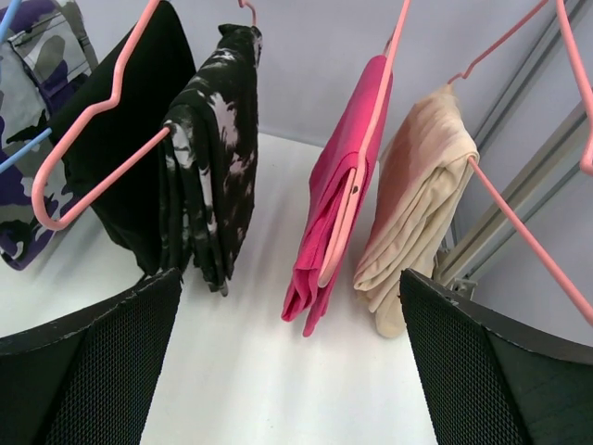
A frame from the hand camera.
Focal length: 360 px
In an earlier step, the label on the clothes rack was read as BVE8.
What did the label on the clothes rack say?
BVE8

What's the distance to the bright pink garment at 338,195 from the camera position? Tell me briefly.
Somewhere near 29 cm.

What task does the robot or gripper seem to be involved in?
It seems to be handling clothes that are on hangers.

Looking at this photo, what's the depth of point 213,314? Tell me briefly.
Point 213,314 sits about 51 cm away.

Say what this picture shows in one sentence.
Several folded garments hang on plastic hangers against a pale background, with two dark gripper fingers in the foreground.

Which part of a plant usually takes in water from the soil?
The roots

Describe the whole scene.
Black, patterned, bright pink and beige garments hang in a row, with pink and blue plastic hangers visible. The background is plain white and pale grey, with metal rails on the right. Two dark, textured gripper fingers reach in from the lower corners.

